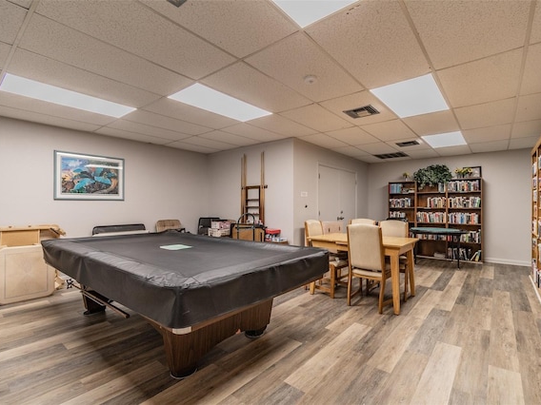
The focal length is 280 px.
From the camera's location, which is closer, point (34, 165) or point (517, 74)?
point (517, 74)

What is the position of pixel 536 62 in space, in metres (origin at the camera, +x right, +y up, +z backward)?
(2.25, 1.19, -2.35)

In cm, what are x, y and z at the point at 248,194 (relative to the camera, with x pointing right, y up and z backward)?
(-47, 17, -597)

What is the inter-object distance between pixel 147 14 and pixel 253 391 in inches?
101

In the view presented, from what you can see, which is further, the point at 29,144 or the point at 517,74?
the point at 29,144

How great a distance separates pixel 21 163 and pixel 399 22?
5109mm

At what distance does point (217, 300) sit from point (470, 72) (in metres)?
2.93

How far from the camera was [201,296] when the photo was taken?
4.46 feet

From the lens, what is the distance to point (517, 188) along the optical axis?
592 centimetres

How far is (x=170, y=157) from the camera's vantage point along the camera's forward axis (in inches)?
238

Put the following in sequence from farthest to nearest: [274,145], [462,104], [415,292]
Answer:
1. [274,145]
2. [415,292]
3. [462,104]

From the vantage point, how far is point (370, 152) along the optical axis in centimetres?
640

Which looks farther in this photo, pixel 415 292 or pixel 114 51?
pixel 415 292

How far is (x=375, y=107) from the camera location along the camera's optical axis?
3.56m

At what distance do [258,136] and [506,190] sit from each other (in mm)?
5478

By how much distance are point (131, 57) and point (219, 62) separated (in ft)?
2.40

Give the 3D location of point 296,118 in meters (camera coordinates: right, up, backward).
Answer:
(0.37, 1.20, -4.01)

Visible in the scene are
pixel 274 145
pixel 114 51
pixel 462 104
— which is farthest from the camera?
pixel 274 145

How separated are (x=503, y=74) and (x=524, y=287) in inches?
132

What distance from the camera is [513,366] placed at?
2130 mm

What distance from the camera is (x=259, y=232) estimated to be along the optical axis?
5.24 m

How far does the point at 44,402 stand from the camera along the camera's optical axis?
1.76m

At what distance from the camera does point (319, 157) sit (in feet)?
19.4
